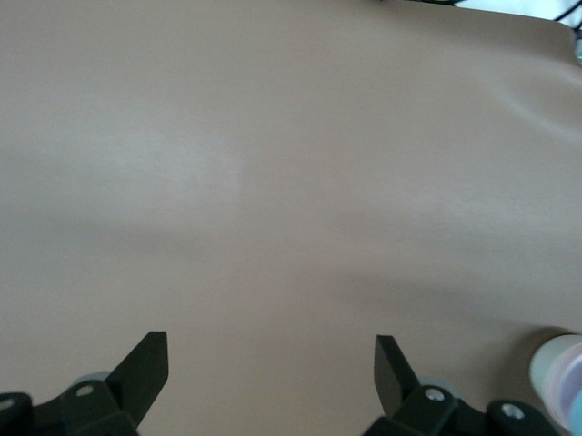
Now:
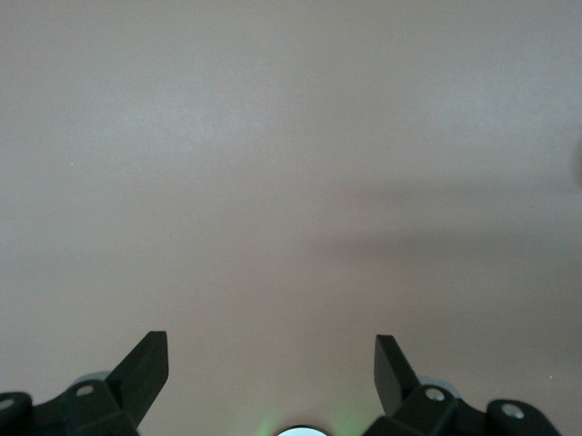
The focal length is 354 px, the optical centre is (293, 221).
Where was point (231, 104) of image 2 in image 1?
[73, 202]
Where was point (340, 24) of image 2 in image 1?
[224, 138]
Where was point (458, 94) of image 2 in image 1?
[356, 252]
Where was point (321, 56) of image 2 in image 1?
[194, 170]
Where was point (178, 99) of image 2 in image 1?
[9, 182]
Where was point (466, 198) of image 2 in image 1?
[348, 380]
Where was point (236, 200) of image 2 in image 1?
[57, 320]
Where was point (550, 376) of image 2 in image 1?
out of view
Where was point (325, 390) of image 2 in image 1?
out of view
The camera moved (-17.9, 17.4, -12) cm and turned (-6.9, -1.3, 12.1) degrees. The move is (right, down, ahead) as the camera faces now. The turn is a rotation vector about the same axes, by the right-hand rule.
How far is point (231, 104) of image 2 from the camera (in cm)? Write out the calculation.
Match in image 1: (73, 202)
Lens distortion: small
Corrected for the turn = (73, 202) rotated by (6.9, 1.3, -12.1) degrees = (79, 205)
Shift in x = 79 − 231 = -152 px
Pixels from centre = 79 − 293 = -214 px
Depth = (focal length × move right − pixels from centre × move ahead) ÷ shift = (354 × (-17.9) − (-214) × (-12)) ÷ (-152) = (-6336.6 − 2568) ÷ (-152) = -8904.6 ÷ (-152) = 58.6 cm
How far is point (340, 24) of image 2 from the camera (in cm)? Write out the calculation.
Match in image 1: (224, 138)
Lens distortion: small
Corrected for the turn = (224, 138) rotated by (6.9, 1.3, -12.1) degrees = (209, 109)
Shift in x = 209 − 340 = -131 px
Pixels from centre = 209 − 293 = -84 px
Depth = (focal length × move right − pixels from centre × move ahead) ÷ shift = (354 × (-17.9) − (-84) × (-12)) ÷ (-131) = (-6336.6 − 1008) ÷ (-131) = -7344.6 ÷ (-131) = 56.1 cm
